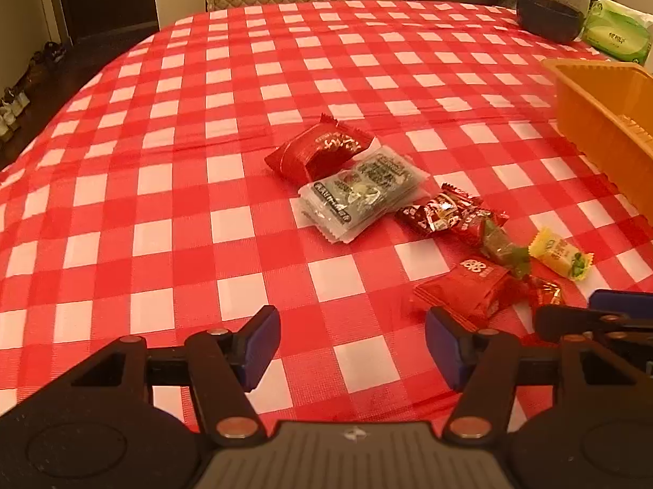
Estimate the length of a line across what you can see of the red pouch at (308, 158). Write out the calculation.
Physical size ≈ 6.2 cm
Endpoints: (282, 178), (351, 127)
Size in pixels = sqrt((351 - 282)^2 + (178 - 127)^2) = 86 px
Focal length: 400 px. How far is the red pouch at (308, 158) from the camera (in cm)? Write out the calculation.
Depth = focal length * physical size / size in pixels = 400 * 6.2 / 86 = 28.8 cm
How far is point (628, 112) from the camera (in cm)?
40.4
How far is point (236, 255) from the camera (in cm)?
23.3
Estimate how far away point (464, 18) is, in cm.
57.9
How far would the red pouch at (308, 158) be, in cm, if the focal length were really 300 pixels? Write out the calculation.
Depth = focal length * physical size / size in pixels = 300 * 6.2 / 86 = 21.6 cm
